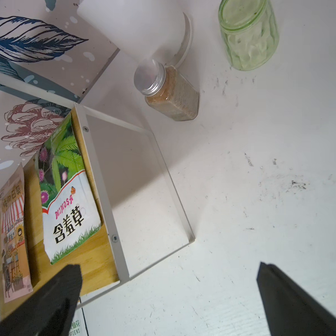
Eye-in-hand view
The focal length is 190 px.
Out of the white cup at (x=131, y=26) and the orange packet at (x=13, y=241), which is closer in?
Answer: white cup
Check whether point (x=90, y=73) lies at a greater depth than point (x=41, y=282). Return a boolean.
Answer: true
Measure how much further back point (x=153, y=246) is relative to point (x=291, y=104). Measure in millimeters.
Answer: 100
How far away from the viewer does point (x=114, y=75) sit in millimeters?
Answer: 448
what depth is point (x=216, y=137) at
Measure in millimeters.
Answer: 304
Is the camera more than 190 mm away from point (x=149, y=145)? Return a boolean.
Answer: true
